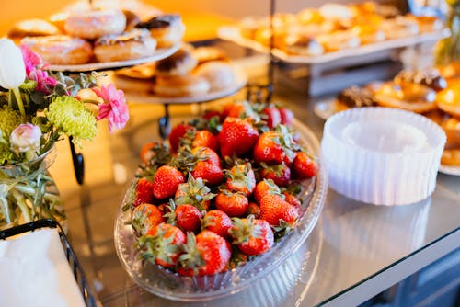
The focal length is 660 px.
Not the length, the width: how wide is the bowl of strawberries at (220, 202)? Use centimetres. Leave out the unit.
24.4

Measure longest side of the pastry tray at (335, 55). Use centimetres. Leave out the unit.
41.6

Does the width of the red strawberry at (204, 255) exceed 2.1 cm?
yes

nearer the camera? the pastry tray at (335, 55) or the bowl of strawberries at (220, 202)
bowl of strawberries

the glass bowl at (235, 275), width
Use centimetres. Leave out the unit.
20.8

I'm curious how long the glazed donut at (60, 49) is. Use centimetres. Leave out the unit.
8.8

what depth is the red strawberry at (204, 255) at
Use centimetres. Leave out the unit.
62.2

